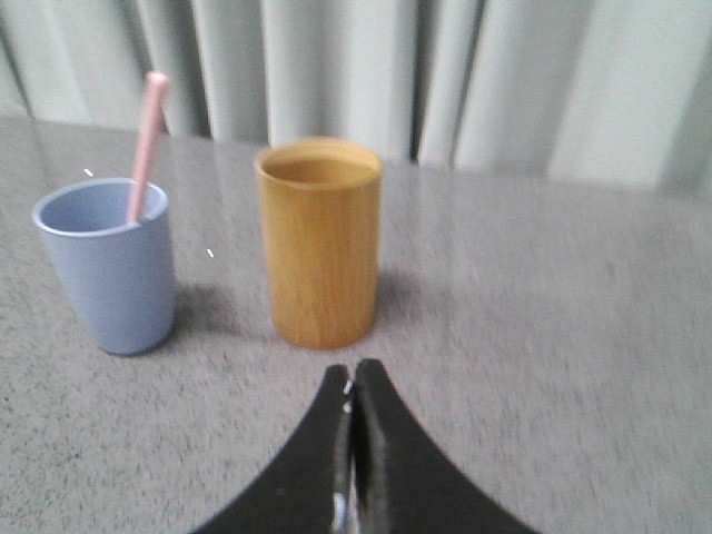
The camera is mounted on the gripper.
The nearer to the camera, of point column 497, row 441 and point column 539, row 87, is point column 497, row 441.
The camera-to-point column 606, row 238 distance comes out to 544 mm.
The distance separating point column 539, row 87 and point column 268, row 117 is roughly 336 mm.
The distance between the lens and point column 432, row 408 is 350 mm.
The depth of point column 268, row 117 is 718 mm.
